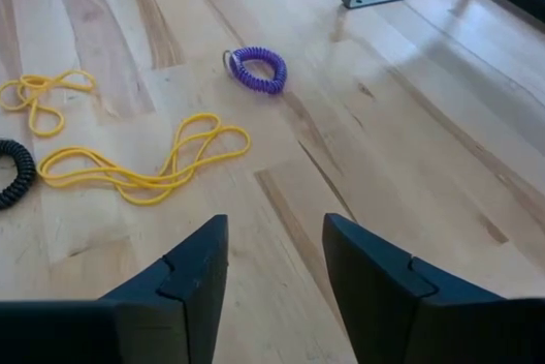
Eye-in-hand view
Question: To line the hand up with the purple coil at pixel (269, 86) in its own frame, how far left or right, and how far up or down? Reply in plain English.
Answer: To line the gripper up with the purple coil at pixel (269, 86) in its own frame, it should move 0.1 inches right and 1.1 inches up.

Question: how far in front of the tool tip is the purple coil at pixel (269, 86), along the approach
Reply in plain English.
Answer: Moving straight along its axis, the tool tip reaches the level of the purple coil at pixel (269, 86) after 7.1 inches.

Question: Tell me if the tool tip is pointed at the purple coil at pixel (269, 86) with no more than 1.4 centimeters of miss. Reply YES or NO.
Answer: NO

